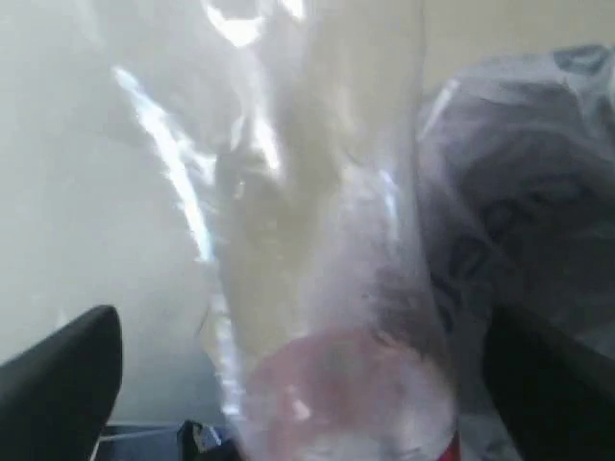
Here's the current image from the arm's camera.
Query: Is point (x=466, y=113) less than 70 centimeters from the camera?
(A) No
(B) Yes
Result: (B) Yes
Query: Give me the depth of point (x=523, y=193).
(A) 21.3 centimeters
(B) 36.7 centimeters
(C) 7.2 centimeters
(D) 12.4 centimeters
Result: (B) 36.7 centimeters
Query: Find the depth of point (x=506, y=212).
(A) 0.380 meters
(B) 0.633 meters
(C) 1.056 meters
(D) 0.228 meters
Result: (A) 0.380 meters
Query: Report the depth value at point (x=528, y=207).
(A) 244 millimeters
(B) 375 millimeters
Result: (B) 375 millimeters
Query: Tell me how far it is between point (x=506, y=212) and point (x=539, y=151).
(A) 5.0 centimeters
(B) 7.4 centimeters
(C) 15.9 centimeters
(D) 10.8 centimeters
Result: (B) 7.4 centimeters
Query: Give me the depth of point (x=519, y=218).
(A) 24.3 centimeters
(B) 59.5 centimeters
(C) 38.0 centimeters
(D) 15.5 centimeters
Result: (C) 38.0 centimeters
